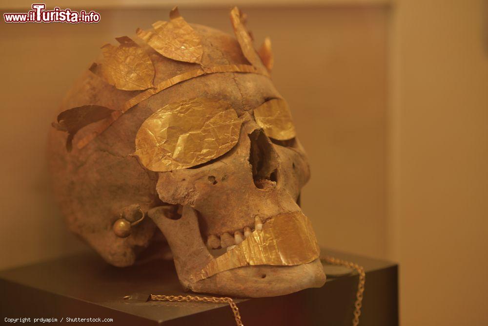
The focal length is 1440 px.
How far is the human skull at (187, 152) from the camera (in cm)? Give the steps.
Opposite edges: (234, 7), (234, 296)
Actual size ≈ 17.9 cm
Size in the image = 296 − 7 = 289 px
Distance from the camera = focal length × actual size / size in the image = 1440 × 17.9 / 289 = 89.2 cm
